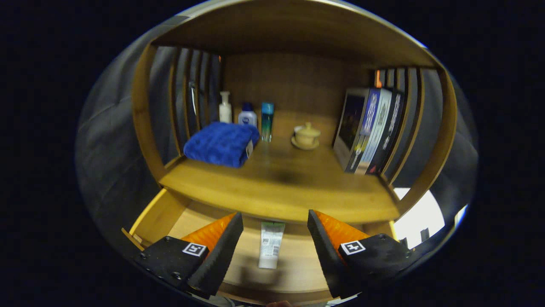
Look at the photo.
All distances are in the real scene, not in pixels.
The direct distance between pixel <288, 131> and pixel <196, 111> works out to 37.1cm.
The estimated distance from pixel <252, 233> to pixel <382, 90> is 50.5cm.
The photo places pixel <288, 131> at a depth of 56.9cm.
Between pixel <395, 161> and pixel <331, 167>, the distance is 19.5cm.
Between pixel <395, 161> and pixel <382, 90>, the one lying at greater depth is pixel <395, 161>.
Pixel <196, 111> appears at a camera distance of 38.2cm.
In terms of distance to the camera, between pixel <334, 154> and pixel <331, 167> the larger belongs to pixel <334, 154>.
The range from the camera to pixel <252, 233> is 27.9cm.
